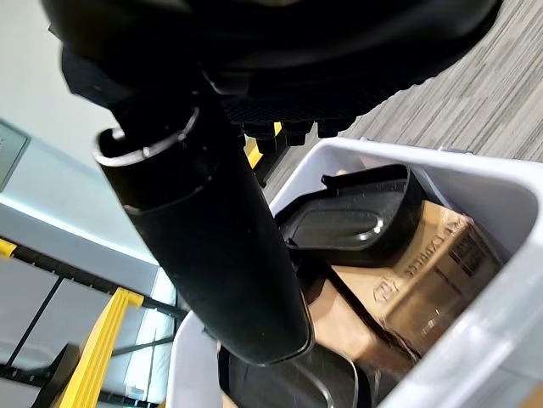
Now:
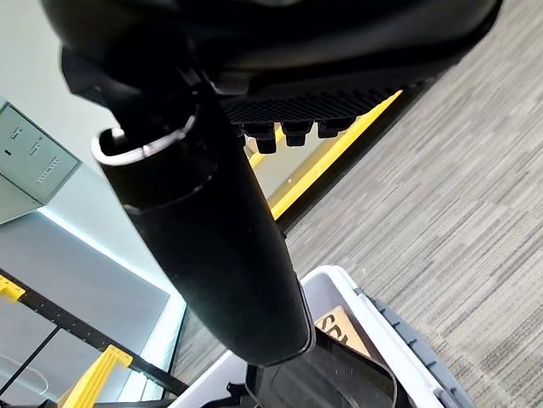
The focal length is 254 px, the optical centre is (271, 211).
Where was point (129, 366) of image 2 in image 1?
[142, 305]
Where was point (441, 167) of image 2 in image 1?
hidden
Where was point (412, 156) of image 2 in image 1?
hidden
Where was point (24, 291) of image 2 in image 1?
[15, 246]
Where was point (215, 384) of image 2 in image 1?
hidden
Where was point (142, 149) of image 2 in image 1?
on the gripper
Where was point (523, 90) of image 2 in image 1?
out of view
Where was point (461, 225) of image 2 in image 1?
[428, 124]
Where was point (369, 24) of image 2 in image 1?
on the gripper
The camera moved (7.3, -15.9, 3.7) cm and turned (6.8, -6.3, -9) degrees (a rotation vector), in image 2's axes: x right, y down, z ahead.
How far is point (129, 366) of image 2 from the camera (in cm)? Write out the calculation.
In image 1: (142, 305)
Lens distortion: small
Without the rotation = (142, 305) rotated by (-6.8, 6.3, 9) degrees = (155, 315)
Parallax in y = 315 - 366 = -51 px
Pixels from centre = 315 - 211 = 104 px
Depth = (focal length * move down - pixels from centre * move ahead) / parallax = (254 * (-15.9) - 104 * 3.7) / (-51) = (-4038.6 - 384.8) / (-51) = -4423.4 / (-51) = 86.7 cm
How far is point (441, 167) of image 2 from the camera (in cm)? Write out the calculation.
In image 1: hidden, so can't triangulate
Estimated depth ~ 114.4 cm
